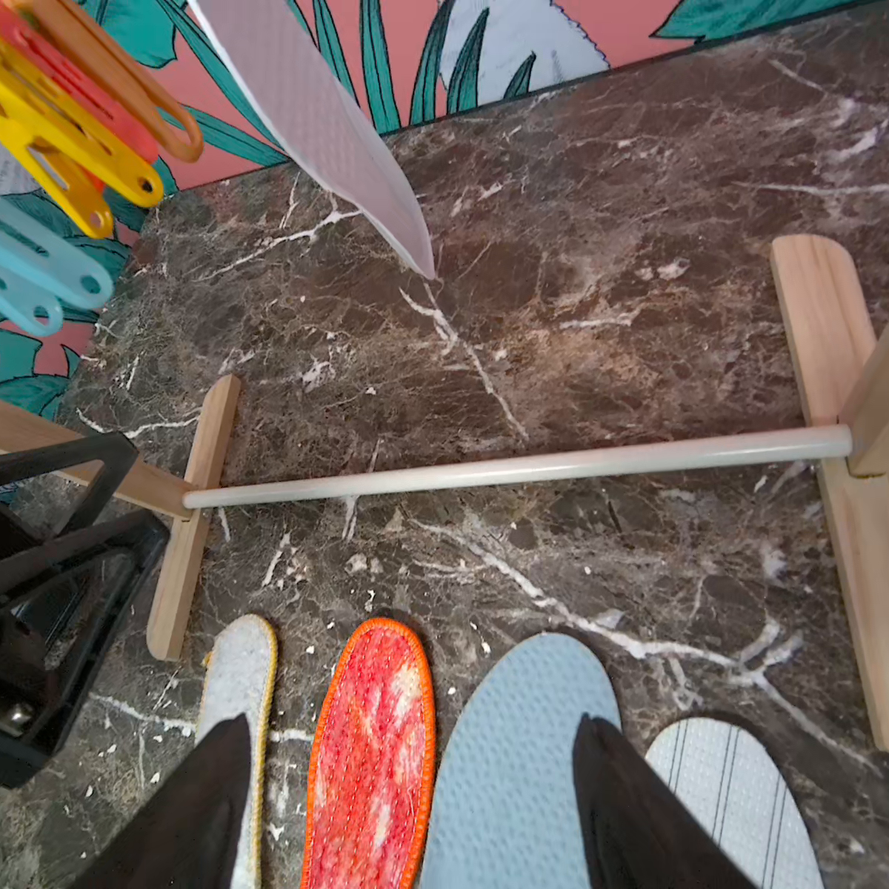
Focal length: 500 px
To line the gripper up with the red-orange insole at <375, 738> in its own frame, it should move 18 millimeters to the left and 165 millimeters down.
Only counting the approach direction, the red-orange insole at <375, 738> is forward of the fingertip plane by 119 millimeters.
